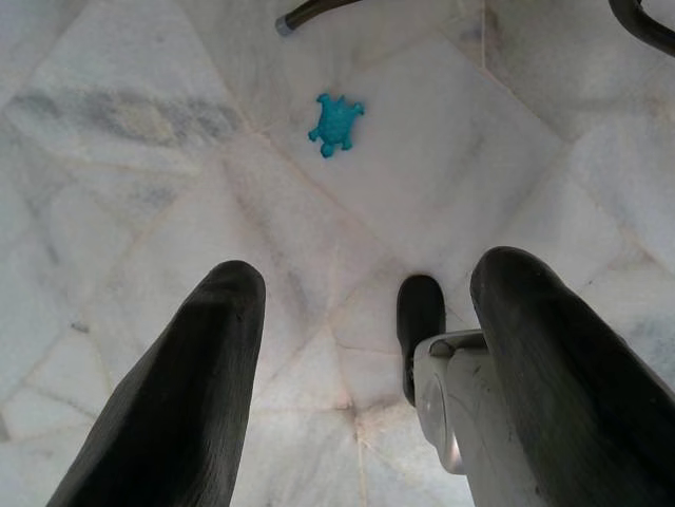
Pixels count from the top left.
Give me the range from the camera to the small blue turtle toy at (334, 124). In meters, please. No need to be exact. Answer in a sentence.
The range from the camera to the small blue turtle toy at (334, 124) is 0.62 metres.
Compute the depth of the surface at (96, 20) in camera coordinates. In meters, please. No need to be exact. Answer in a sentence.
The z-distance from the camera to the surface at (96, 20) is 0.68 metres.
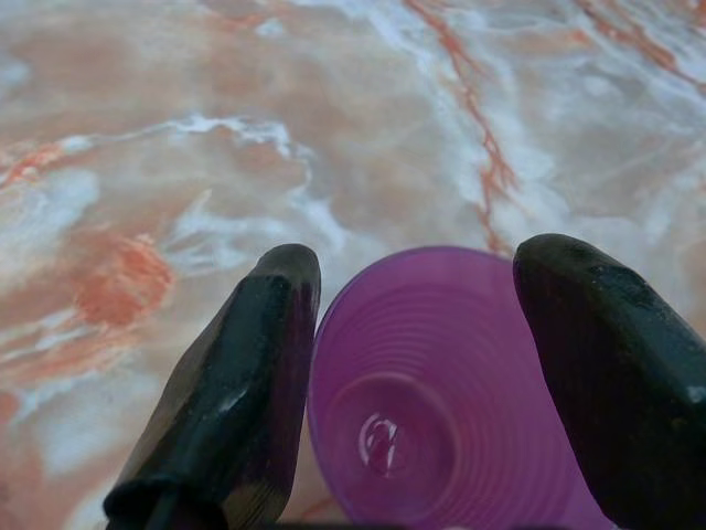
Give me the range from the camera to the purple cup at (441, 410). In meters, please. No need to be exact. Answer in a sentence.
The range from the camera to the purple cup at (441, 410) is 0.17 metres.
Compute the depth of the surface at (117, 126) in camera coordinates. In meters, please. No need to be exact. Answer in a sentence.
The z-distance from the camera to the surface at (117, 126) is 0.23 metres.
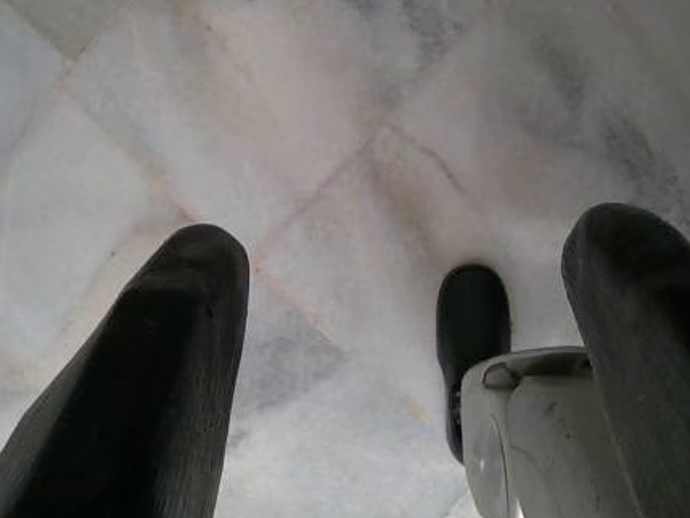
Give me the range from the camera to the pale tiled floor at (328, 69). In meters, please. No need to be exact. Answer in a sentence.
The range from the camera to the pale tiled floor at (328, 69) is 0.64 metres.
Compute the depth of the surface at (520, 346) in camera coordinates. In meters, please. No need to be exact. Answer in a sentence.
The z-distance from the camera to the surface at (520, 346) is 0.64 metres.
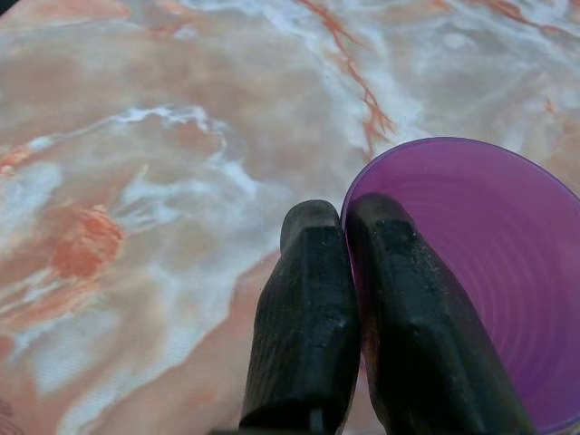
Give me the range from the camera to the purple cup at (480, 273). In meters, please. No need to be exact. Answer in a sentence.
The range from the camera to the purple cup at (480, 273) is 0.13 metres.
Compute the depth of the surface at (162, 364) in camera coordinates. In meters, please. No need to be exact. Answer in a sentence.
The z-distance from the camera to the surface at (162, 364) is 0.17 metres.
